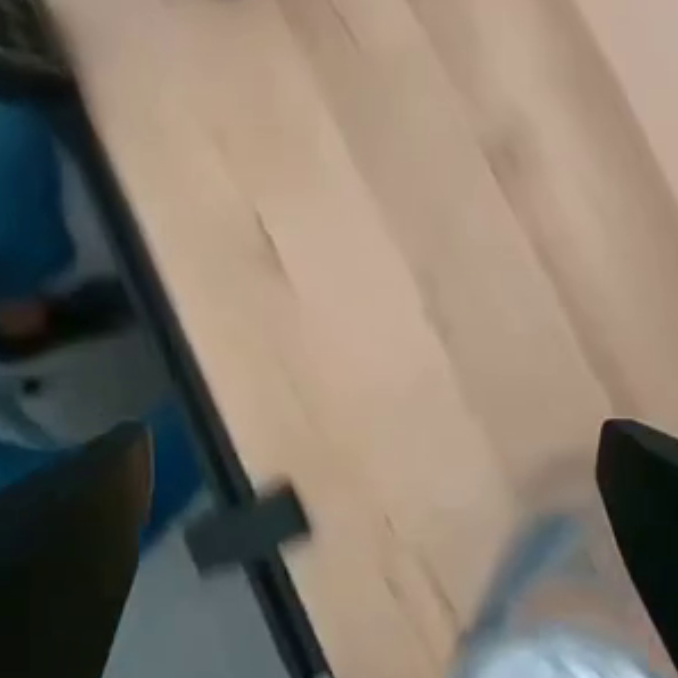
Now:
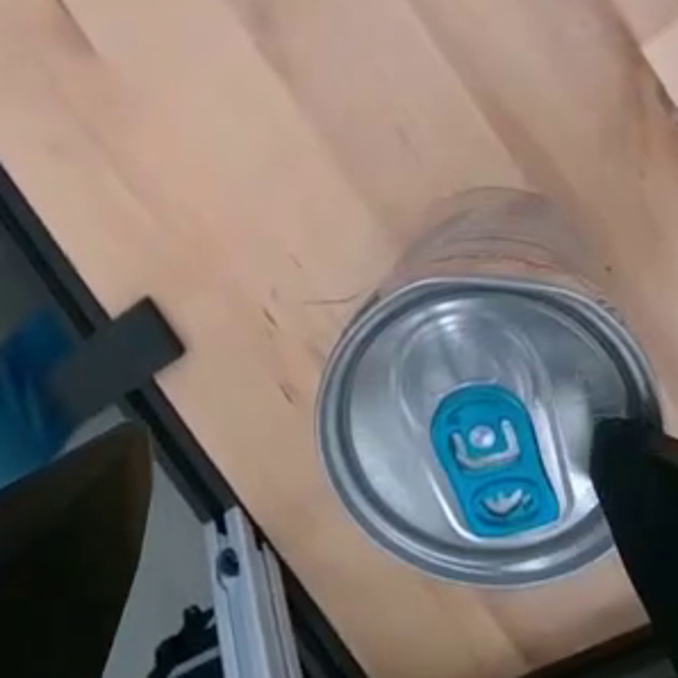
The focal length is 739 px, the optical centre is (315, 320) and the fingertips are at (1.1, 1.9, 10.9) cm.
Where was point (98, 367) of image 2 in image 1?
[235, 534]
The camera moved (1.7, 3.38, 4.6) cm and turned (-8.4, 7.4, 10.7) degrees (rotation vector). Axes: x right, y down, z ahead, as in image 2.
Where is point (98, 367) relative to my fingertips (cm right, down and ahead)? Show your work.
In image 1: (235, 534)
Lens distortion: small
With the camera's turn undone = (235, 534) rotated by (8.4, -7.4, -10.7) degrees = (172, 444)
Parallax in y = 444 - 367 = 77 px
Pixels from centre = 444 - 320 = 124 px
Depth = (focal length * move down - pixels from centre * move ahead) / parallax = (739 * 3.38 - 124 * 4.6) / 77 = (2497.82 - 570.4) / 77 = 1927.42 / 77 = 25.0 cm
Right of the camera = (x - centre x) * depth / focal length = (98 - 315) * 25.0 / 739 = -7.3 cm
Down from the camera = (y - centre y) * depth / focal length = (367 - 320) * 25.0 / 739 = 1.6 cm
From the fingertips = (right, down, depth) - fingertips = (-7.3, 1.6, 25.0) - (1.1, 1.9, 10.9) = (-8.4, -0.3, 14.1) cm
Would closing now pinch that exact spot? no
